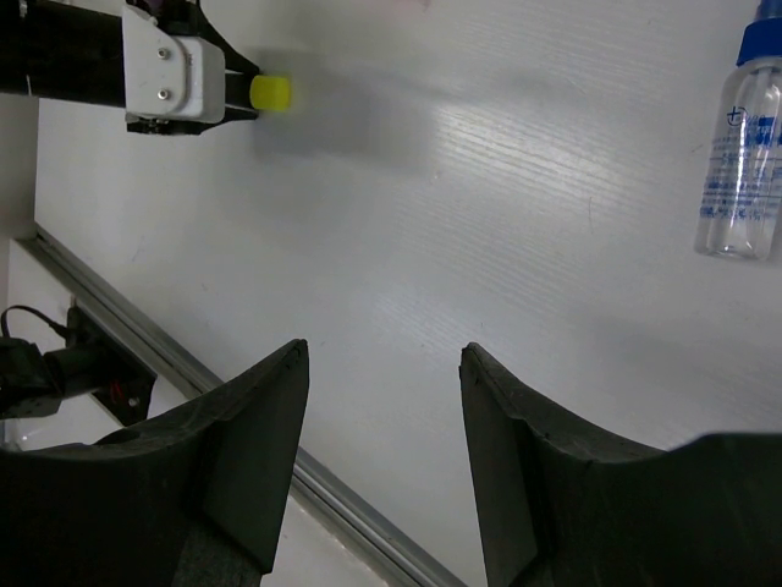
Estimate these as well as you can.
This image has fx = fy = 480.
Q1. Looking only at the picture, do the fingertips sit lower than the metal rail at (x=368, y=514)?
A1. no

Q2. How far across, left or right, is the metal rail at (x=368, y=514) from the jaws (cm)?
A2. left by 2.4

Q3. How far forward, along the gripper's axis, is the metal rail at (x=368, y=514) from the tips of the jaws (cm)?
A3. 3.7

